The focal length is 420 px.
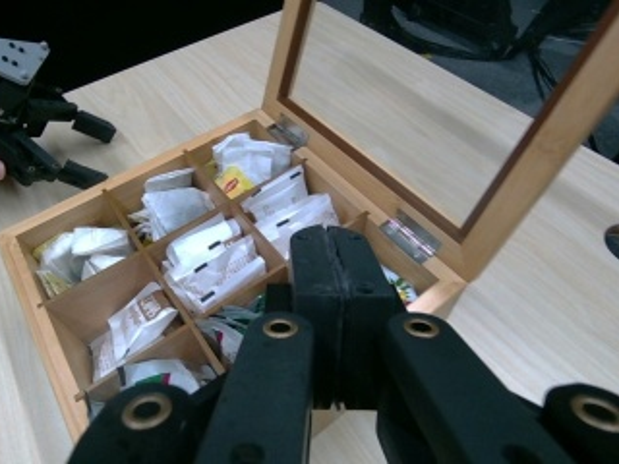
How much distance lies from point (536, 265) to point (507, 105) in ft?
0.595

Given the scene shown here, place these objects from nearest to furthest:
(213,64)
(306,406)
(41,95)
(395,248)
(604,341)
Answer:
(306,406) < (395,248) < (604,341) < (41,95) < (213,64)

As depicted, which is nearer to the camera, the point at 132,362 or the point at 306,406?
the point at 306,406

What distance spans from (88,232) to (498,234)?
276mm

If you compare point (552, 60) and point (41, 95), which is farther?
point (41, 95)

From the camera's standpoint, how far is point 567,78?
7.84 inches

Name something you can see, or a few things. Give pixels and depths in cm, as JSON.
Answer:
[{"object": "box", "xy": [24, 269], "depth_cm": 26.7}]

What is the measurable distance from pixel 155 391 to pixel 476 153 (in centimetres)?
23.3

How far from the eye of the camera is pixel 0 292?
34.0 cm

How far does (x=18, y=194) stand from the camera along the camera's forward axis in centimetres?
40.9

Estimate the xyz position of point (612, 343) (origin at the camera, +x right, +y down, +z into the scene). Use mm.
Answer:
(221, 82, 318)

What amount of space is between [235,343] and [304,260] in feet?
0.541

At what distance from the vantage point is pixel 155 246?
0.920 ft

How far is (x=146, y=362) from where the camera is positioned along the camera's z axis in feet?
0.757

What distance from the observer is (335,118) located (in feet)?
1.060

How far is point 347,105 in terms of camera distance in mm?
314

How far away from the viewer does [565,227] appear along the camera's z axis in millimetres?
386

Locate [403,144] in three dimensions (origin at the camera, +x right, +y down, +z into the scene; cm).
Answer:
(6.2, -5.9, 28.5)
